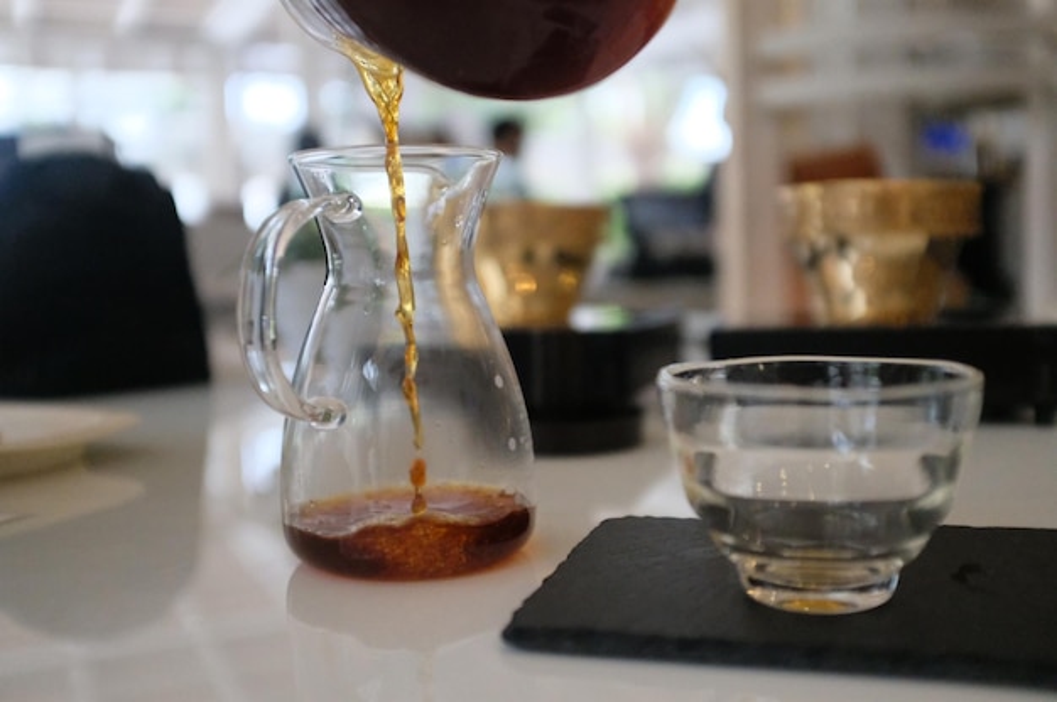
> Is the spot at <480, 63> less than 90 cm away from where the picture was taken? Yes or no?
yes
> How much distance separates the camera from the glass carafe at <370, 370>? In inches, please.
roughly 23.8 in
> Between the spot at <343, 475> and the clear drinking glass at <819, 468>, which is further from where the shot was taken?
the spot at <343, 475>
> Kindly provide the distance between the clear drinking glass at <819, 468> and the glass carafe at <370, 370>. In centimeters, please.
roughly 17.2 cm
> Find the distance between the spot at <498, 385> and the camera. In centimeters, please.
roughly 61.1 cm
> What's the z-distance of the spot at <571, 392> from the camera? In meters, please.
roughly 0.825 m
